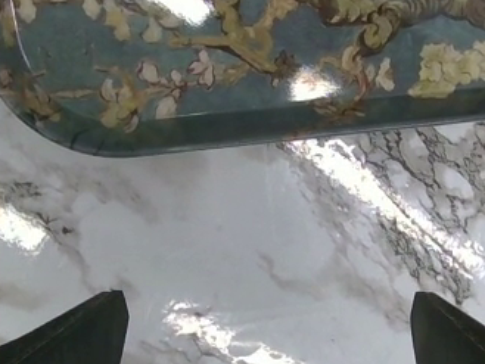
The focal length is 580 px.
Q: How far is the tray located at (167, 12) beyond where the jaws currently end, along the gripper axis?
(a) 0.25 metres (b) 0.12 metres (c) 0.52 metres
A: b
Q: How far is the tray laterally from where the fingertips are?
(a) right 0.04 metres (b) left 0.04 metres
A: b
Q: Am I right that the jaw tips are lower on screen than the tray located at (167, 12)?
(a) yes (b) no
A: a
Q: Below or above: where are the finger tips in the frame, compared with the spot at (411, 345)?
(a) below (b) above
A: b
